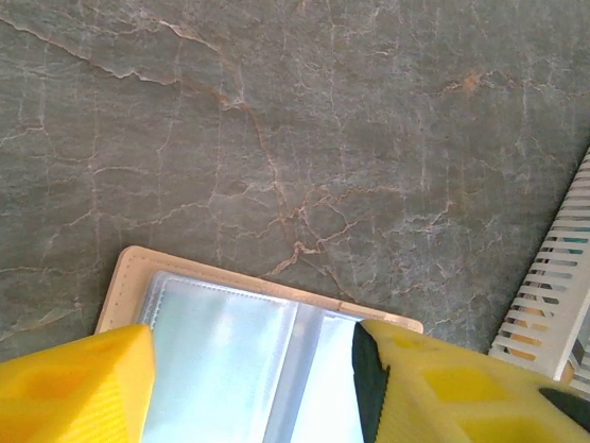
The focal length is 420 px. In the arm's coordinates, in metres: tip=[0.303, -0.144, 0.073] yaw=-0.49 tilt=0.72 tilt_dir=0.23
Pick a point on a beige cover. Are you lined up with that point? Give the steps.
Beige cover: at (138, 262)
Spot straight below the gripper: (162, 294)
Gap right in the image ~ -0.006 m
Gap up in the image ~ 0.011 m
Image right, in the arm's axes = (cos(yaw), sin(yaw)) = (cos(-0.49), sin(-0.49)) = (0.882, -0.471)
Image up, in the arm's axes = (-sin(yaw), cos(yaw)) = (0.471, 0.882)
Move = gap right * image right + gap up * image up = -0.006 * (0.882, -0.471) + 0.011 * (0.471, 0.882) = (0.000, 0.013) m
Target = tip + move = (0.303, -0.144) + (0.000, 0.013) = (0.303, -0.131) m
Length of the move = sqrt(0.000**2 + 0.013**2) = 0.013 m
Lined up (within 0.02 m)? 0.013 < 0.02, so yes
